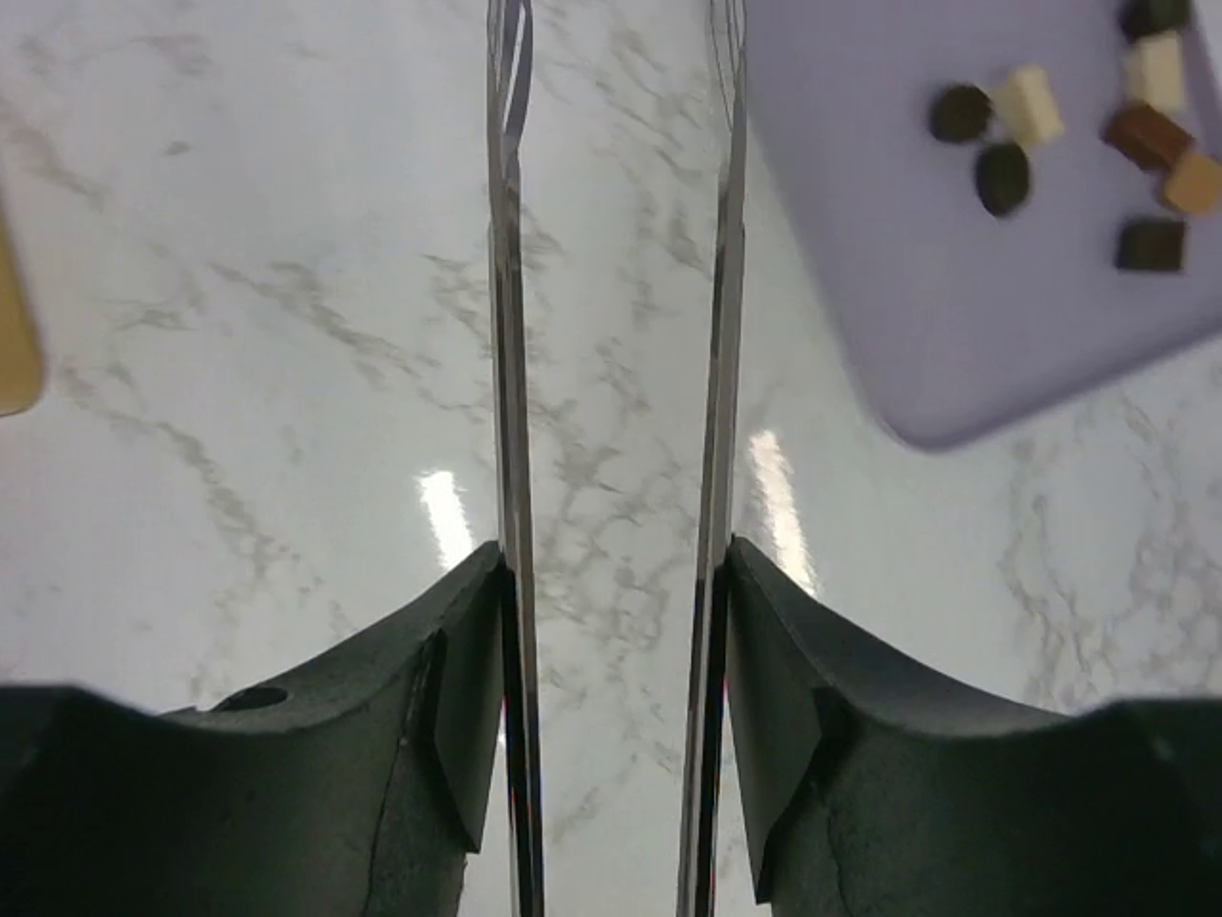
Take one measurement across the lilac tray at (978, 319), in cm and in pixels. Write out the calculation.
Actual span ~ 17.2 cm
Edge pixels: (803, 243), (1108, 116)
Apparent span = sqrt((1108 - 803)**2 + (243 - 116)**2) = 330 px
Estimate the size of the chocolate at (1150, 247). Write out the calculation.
Actual span ~ 2.7 cm
Edge pixels: (1148, 273), (1153, 217)
Apparent span = sqrt((1153 - 1148)**2 + (273 - 217)**2) = 56 px
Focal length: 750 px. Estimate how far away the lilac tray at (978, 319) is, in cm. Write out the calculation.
Distance from the camera = focal length * actual span / apparent span = 750 * 17.2 / 330 = 39.1 cm
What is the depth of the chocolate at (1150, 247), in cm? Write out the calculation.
Distance from the camera = focal length * actual span / apparent span = 750 * 2.7 / 56 = 36.2 cm
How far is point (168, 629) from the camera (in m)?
0.374
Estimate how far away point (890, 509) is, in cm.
39.5
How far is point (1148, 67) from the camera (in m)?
0.361
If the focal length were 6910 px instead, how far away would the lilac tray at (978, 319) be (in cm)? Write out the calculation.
Distance from the camera = focal length * actual span / apparent span = 6910 * 17.2 / 330 = 360.2 cm
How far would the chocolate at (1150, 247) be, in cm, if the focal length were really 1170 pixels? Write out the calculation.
Distance from the camera = focal length * actual span / apparent span = 1170 * 2.7 / 56 = 56.4 cm
